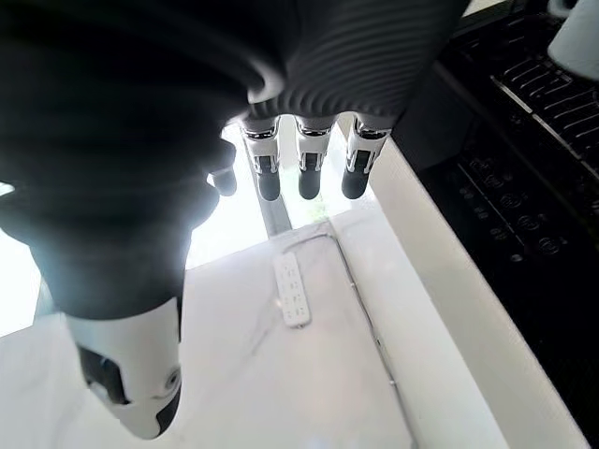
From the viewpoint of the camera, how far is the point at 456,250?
0.22m

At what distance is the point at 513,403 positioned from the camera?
7.06 inches

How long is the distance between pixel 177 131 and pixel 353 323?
2.155ft

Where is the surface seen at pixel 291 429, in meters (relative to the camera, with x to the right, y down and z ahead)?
(0.013, 0.371, 0.581)

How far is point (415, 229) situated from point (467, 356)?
0.10 m

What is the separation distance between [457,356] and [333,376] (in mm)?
461

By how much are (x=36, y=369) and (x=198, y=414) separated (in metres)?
0.44

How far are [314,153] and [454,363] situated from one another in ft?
0.59

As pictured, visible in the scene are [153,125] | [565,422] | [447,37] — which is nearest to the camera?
[153,125]

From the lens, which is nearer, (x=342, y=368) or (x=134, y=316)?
(x=134, y=316)

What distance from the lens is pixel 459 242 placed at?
0.726 ft

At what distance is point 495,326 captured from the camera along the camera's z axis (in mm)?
196

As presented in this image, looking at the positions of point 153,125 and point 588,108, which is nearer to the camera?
point 153,125

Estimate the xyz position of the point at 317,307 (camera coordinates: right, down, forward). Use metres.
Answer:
(0.076, 0.157, 0.686)

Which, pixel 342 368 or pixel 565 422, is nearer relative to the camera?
pixel 565 422

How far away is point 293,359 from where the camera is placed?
0.64m

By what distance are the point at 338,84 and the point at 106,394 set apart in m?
0.09

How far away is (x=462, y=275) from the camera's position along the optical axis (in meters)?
0.21

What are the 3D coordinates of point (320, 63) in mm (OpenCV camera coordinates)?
(8, -40, 67)

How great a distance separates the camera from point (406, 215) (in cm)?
24.1

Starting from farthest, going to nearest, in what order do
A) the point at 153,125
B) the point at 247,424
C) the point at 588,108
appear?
the point at 247,424
the point at 588,108
the point at 153,125

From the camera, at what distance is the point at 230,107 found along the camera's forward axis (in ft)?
0.19

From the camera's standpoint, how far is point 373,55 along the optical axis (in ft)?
0.22
